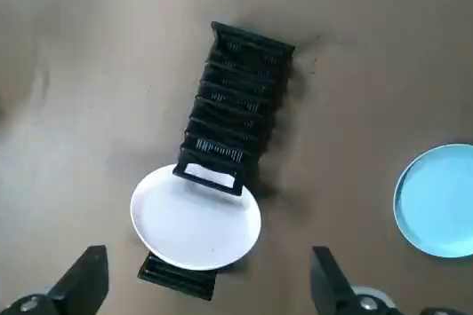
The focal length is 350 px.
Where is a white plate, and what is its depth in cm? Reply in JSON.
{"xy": [196, 217], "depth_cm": 49.8}
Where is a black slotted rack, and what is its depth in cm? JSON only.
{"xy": [238, 92], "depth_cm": 51.4}
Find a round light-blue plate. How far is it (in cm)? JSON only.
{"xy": [453, 199], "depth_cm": 54.9}
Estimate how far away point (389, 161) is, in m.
0.551
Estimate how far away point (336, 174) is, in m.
0.559
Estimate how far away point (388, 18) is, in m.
0.524
